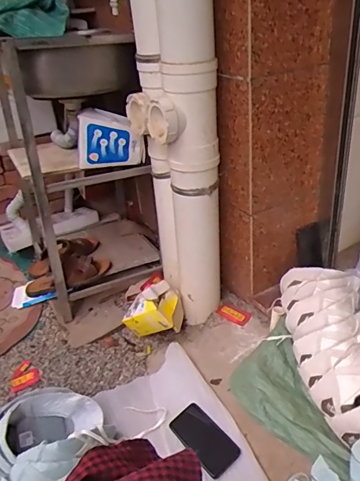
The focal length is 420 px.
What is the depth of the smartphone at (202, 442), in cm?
87.3
